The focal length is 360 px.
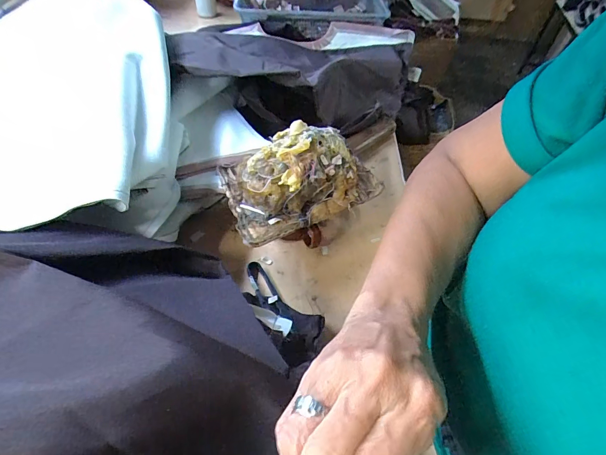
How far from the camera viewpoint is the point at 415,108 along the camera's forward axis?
2.102 feet

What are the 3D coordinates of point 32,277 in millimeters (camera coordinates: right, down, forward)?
(-165, 30, 217)

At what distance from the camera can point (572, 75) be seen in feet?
0.74

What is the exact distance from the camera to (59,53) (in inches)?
20.36

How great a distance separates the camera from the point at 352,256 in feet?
1.39

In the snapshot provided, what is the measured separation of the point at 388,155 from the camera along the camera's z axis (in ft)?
1.80

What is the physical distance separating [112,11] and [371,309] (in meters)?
0.52

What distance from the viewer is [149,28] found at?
1.513ft

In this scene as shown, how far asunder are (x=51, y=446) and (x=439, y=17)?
8.126 feet

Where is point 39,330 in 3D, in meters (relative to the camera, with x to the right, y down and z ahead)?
(-0.144, 0.056, 0.195)

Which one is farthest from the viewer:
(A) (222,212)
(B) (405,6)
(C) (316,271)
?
(B) (405,6)

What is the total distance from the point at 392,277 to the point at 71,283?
20.2cm

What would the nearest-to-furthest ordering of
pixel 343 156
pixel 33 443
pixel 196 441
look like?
pixel 33 443
pixel 196 441
pixel 343 156

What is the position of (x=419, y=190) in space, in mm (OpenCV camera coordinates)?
(97, -31, 297)

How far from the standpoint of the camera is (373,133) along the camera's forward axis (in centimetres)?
55.1

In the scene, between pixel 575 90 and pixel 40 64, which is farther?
pixel 40 64

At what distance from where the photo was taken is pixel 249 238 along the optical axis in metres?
0.33

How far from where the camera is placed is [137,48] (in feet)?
1.60

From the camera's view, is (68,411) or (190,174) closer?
(68,411)

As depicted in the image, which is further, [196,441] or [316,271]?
[316,271]

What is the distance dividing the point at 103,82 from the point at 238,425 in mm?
554

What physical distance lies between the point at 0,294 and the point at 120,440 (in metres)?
0.12
